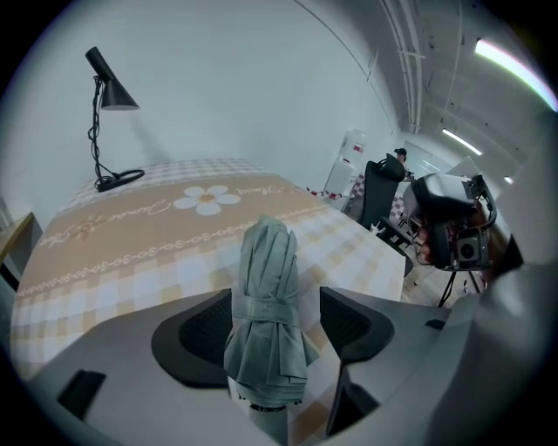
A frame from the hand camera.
Question: Which is closest to the camera between the point at (208, 194) and the point at (245, 158)?
[A] the point at (245, 158) [B] the point at (208, 194)
Answer: [B] the point at (208, 194)

Question: distance camera the point at (208, 289)
[A] 39 cm [B] 16 cm [C] 25 cm
Answer: [B] 16 cm

Question: Check: the point at (222, 266) nearer than 8.7 cm to camera?
[A] No [B] Yes
Answer: [A] No

